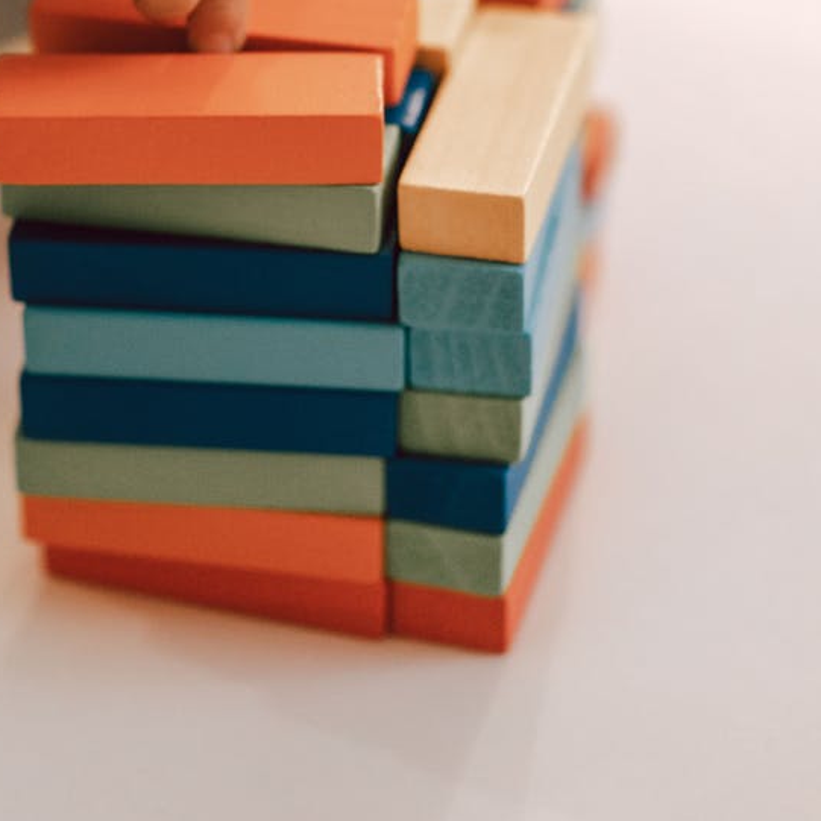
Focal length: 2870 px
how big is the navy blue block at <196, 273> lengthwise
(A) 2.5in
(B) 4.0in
(A)

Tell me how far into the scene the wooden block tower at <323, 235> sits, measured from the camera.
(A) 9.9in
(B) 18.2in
(B)

